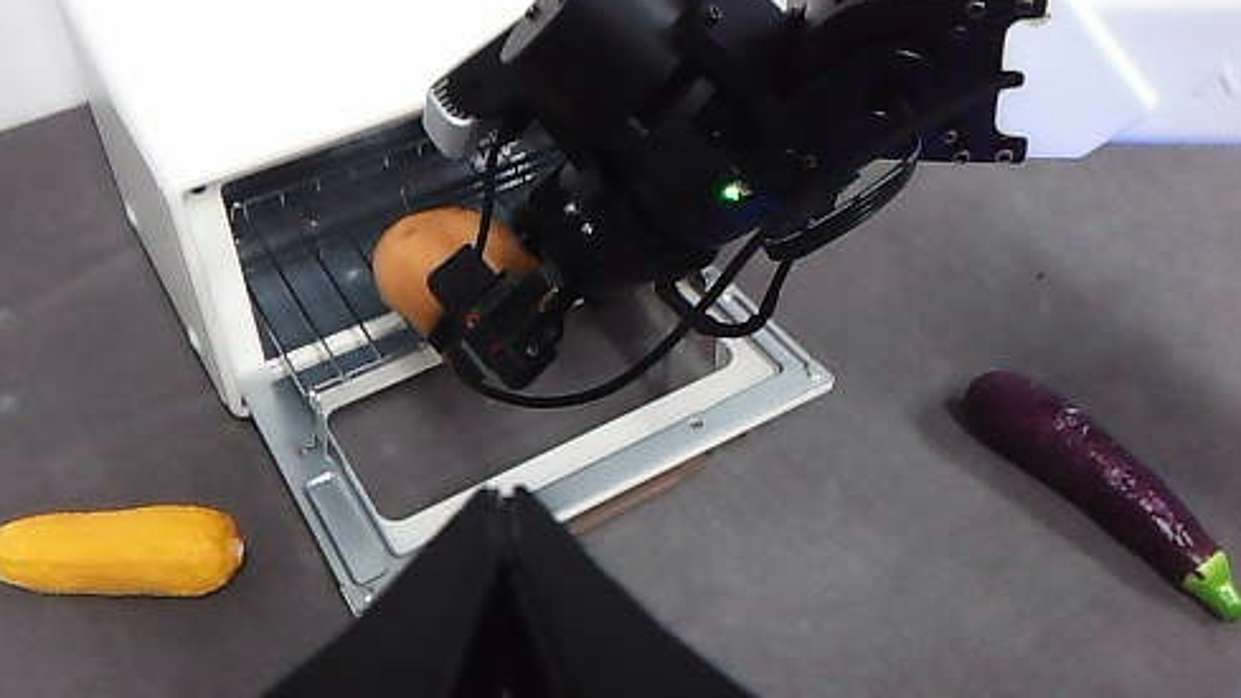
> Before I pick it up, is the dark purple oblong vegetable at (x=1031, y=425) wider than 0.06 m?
no
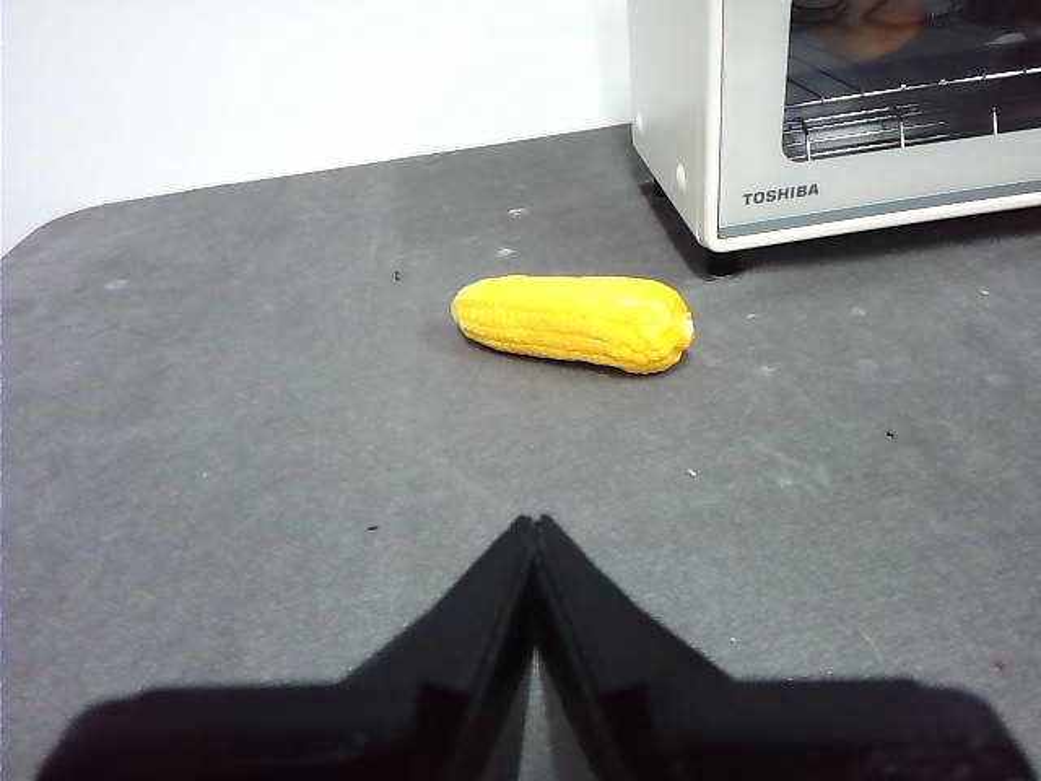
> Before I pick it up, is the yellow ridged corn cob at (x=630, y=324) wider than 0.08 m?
no
